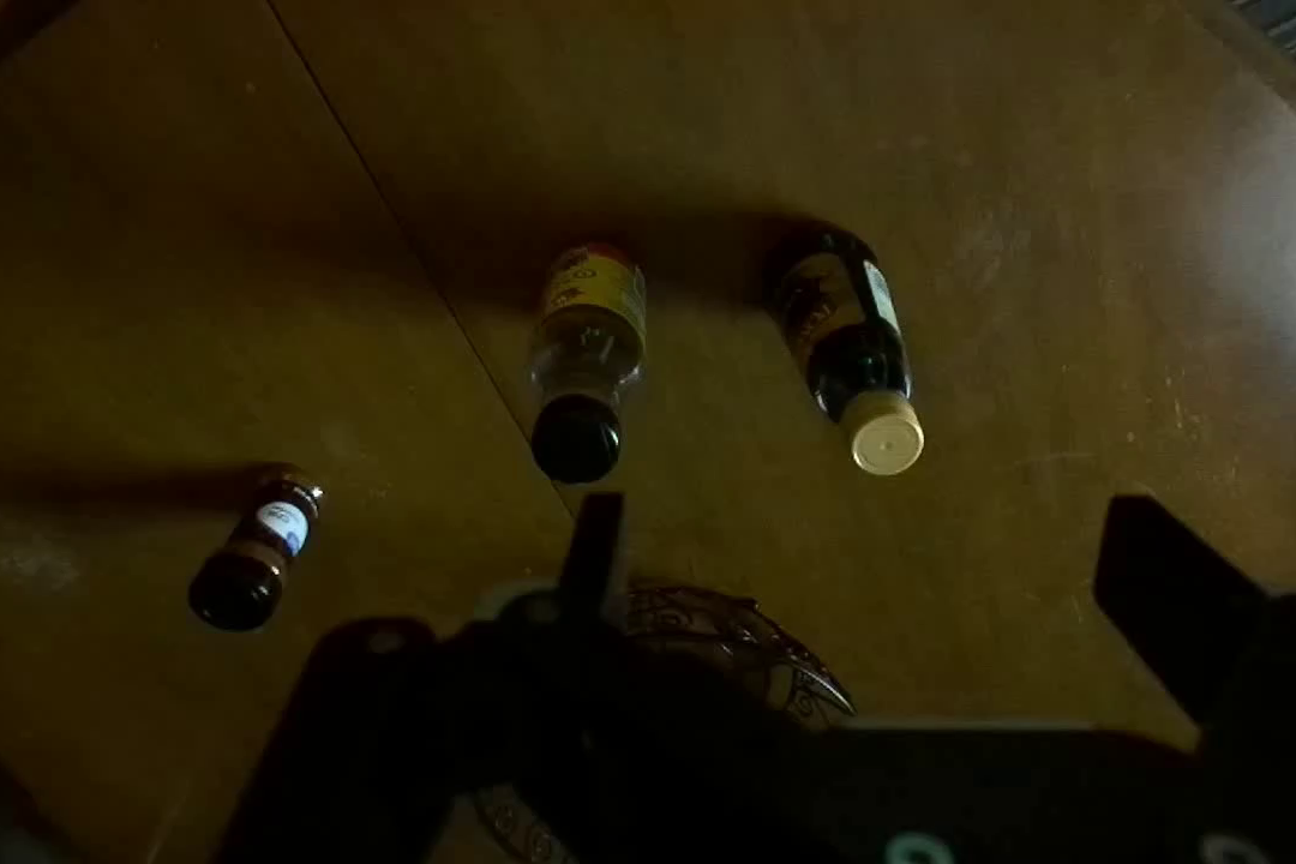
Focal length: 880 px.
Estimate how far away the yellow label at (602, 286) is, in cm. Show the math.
True span ≈ 5.7 cm
Endpoints: (551, 275), (645, 296)
Span in the image = sqrt((645 - 551)^2 + (296 - 275)^2) = 96 px
Distance = focal length * true span / span in the image = 880 * 5.7 / 96 = 52.2 cm
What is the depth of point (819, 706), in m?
0.765
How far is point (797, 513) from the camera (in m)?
0.671
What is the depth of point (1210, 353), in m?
0.606
